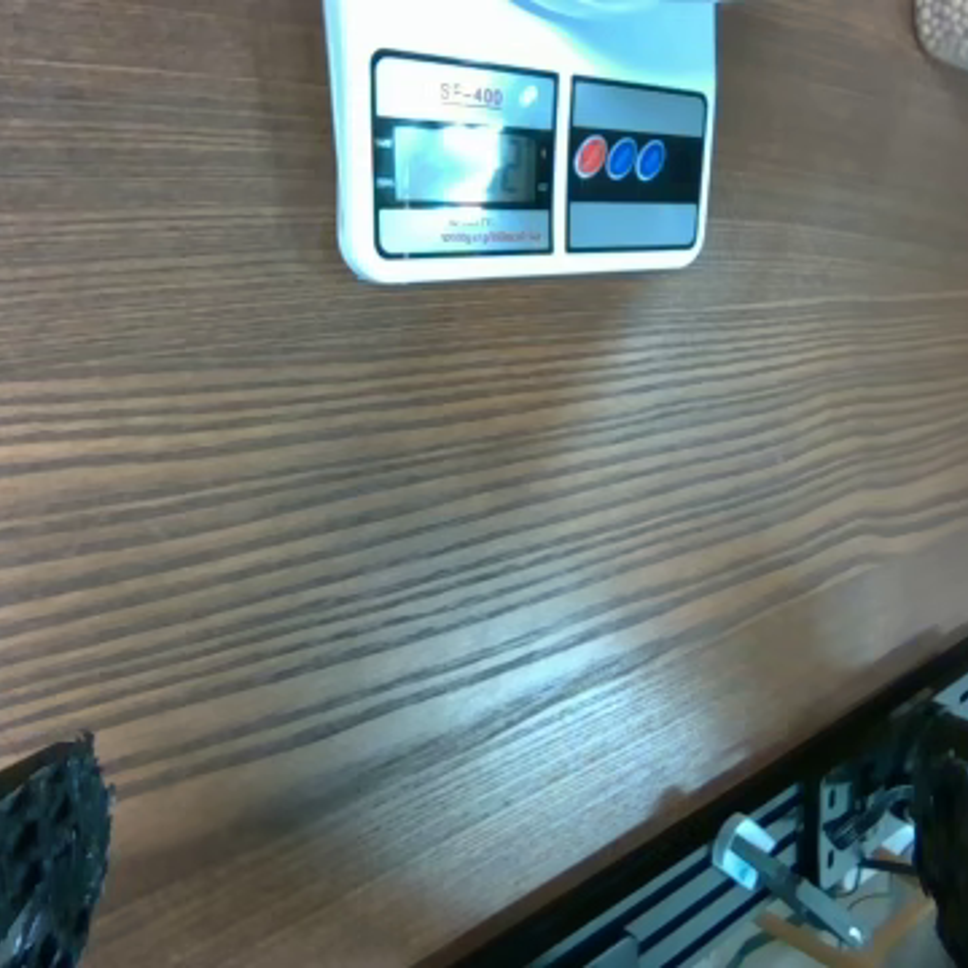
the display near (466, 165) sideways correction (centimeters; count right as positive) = -1.9
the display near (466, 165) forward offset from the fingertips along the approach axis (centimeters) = 20.4
